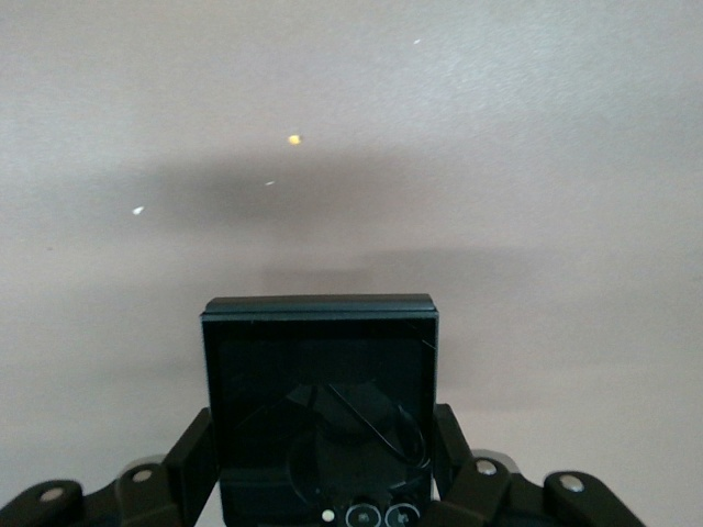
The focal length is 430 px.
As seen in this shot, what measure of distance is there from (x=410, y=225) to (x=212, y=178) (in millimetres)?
89

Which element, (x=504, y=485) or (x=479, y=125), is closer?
(x=504, y=485)

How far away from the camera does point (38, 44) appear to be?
173 millimetres

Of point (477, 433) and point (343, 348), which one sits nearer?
point (343, 348)

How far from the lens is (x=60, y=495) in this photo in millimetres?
100

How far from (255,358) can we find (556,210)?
14.0cm

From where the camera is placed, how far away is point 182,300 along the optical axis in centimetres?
20.4

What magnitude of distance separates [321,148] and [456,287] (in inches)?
3.41

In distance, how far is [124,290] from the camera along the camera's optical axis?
0.668ft

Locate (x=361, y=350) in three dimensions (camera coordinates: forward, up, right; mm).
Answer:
(128, -26, 2)

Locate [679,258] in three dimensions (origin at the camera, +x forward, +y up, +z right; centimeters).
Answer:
(18.7, 0.3, 14.4)

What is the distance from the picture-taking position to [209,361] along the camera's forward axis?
5.10 inches

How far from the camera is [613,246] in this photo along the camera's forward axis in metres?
0.187

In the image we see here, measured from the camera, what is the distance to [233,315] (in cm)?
12.7

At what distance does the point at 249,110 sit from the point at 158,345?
0.404 feet

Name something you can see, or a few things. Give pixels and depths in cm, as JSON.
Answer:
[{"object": "phone", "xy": [320, 374], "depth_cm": 13.0}]

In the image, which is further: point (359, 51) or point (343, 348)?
point (359, 51)

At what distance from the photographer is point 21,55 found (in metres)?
0.174
